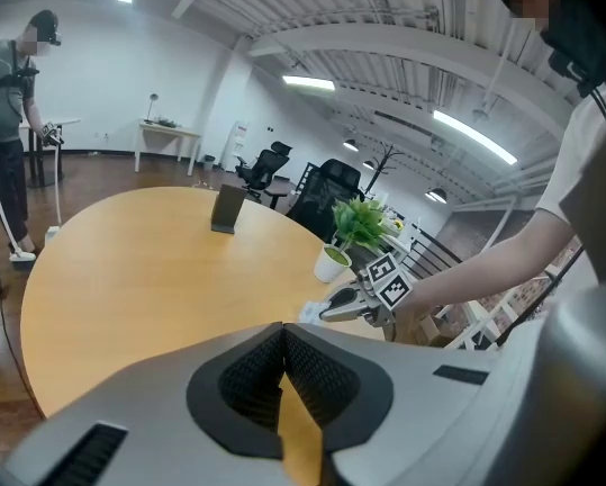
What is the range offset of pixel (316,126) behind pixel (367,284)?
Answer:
493 centimeters
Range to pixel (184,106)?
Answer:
224 centimeters
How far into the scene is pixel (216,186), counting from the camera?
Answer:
269 centimeters
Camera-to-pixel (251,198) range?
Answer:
292 centimeters
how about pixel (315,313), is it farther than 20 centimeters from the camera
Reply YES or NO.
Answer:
YES
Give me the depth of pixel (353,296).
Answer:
38 centimeters
